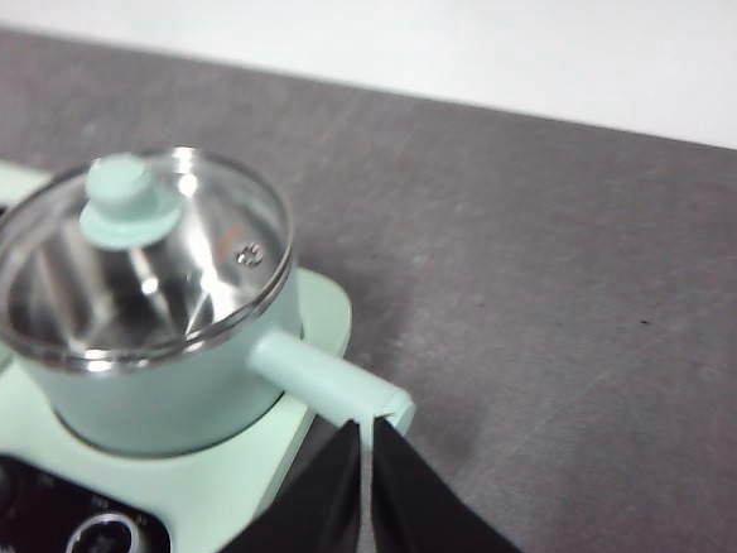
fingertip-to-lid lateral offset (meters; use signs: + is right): -0.11
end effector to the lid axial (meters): 0.16
